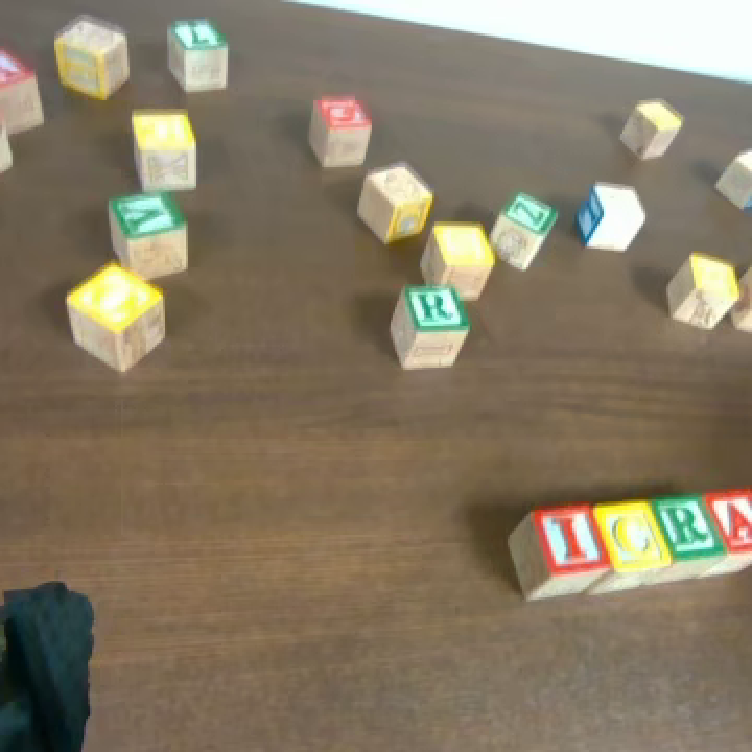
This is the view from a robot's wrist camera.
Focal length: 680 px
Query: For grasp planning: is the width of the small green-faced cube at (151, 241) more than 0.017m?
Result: Yes
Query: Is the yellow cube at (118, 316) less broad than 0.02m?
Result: No
